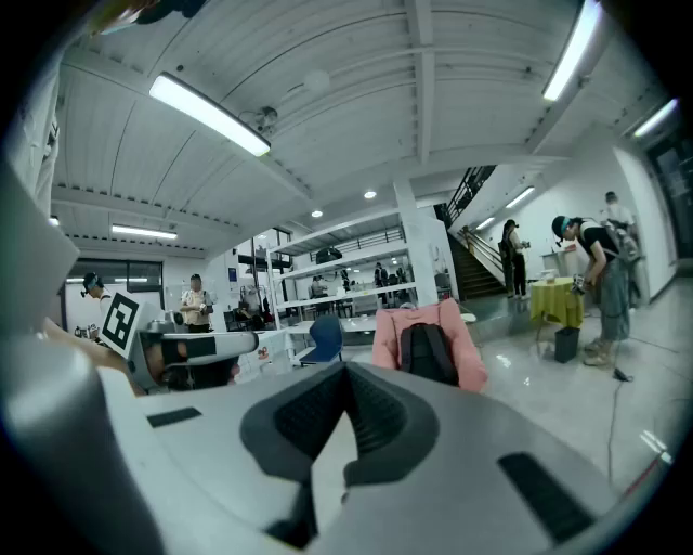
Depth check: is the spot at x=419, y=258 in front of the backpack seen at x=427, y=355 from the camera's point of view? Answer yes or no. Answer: no
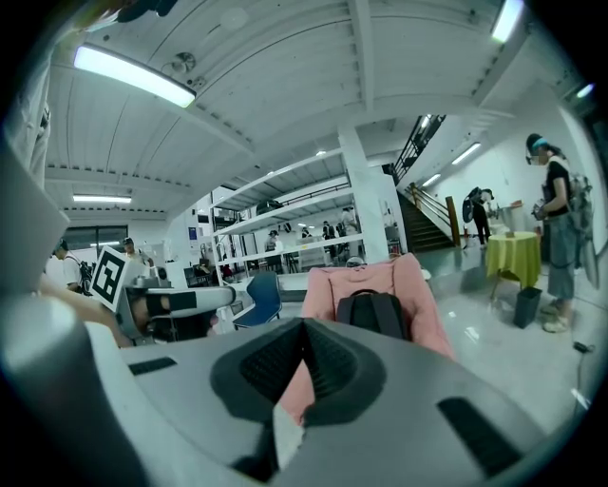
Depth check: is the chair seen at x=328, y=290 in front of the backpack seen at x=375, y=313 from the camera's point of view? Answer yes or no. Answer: no
